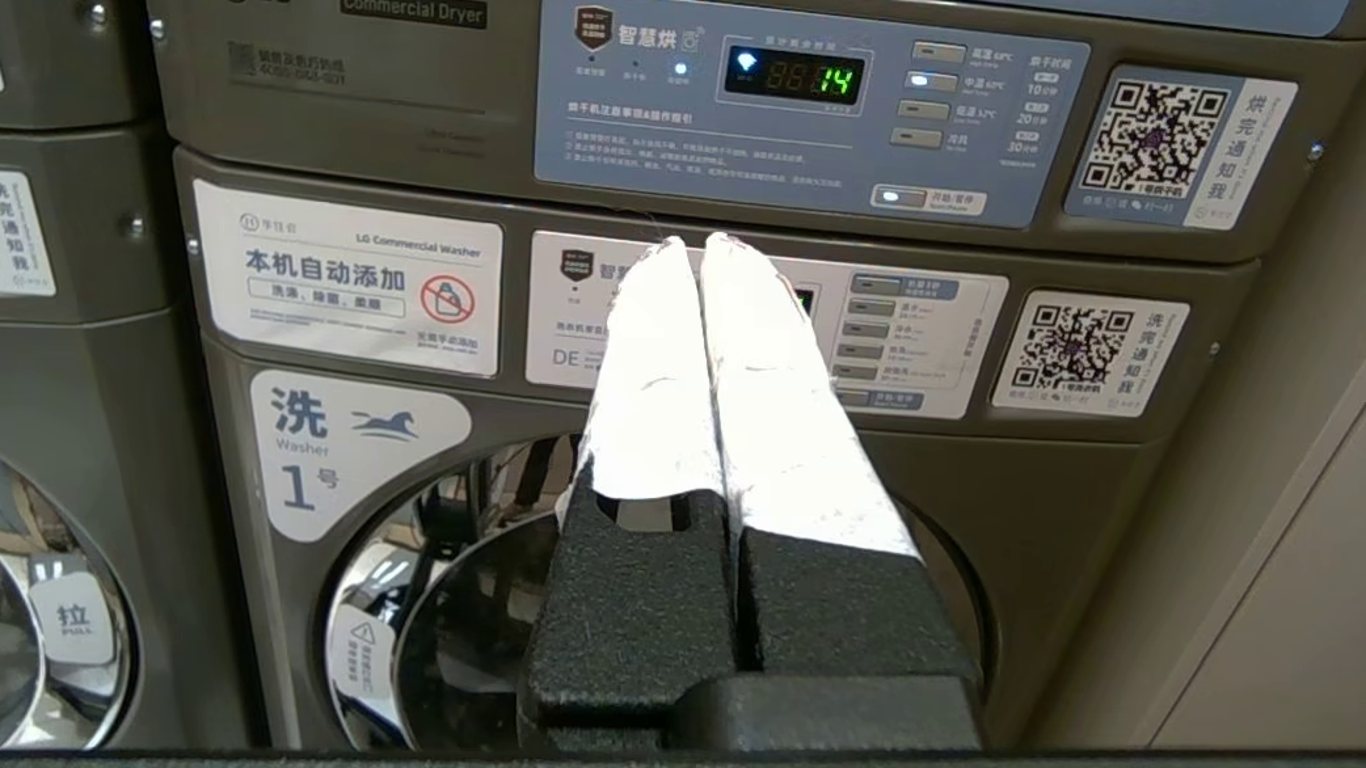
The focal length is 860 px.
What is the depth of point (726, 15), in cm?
41.6
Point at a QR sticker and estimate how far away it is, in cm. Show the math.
Position in the image: (1162, 117)
Edge pixels: (1148, 195), (1163, 83)
Apparent span = √((1163 - 1148)² + (195 - 83)²) = 113 px
Real span ≈ 6.1 cm
Distance = focal length × real span / apparent span = 860 × 6.1 / 113 = 46.4 cm
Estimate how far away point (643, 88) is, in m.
0.436
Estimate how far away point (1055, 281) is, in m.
0.492
